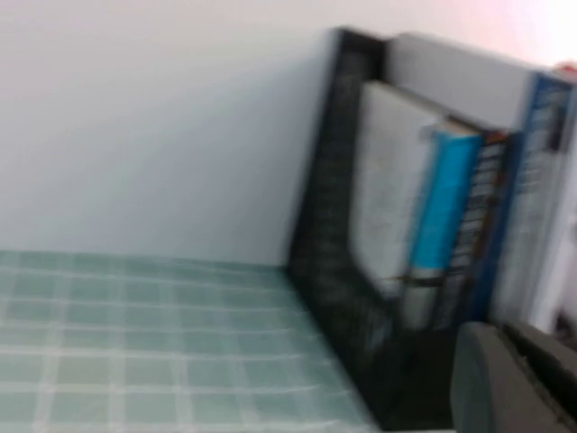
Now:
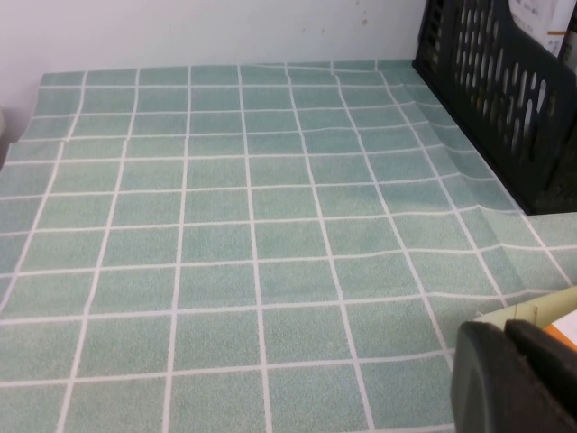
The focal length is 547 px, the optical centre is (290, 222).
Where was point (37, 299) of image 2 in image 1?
out of view
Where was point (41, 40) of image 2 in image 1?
out of view
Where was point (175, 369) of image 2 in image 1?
out of view
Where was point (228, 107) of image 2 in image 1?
[104, 299]
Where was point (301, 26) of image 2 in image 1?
[187, 229]
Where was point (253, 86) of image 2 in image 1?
[133, 279]
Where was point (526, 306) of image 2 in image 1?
out of view
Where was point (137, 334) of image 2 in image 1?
out of view
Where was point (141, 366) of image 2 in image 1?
out of view
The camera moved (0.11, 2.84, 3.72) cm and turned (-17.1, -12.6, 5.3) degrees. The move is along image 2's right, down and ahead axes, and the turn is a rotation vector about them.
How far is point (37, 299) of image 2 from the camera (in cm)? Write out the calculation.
Same point in image 1: out of view, so can't triangulate
Depth by eye ≈ 31.2 cm
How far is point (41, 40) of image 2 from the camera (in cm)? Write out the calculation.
Same point in image 1: out of view, so can't triangulate
Depth by eye ≈ 51.5 cm
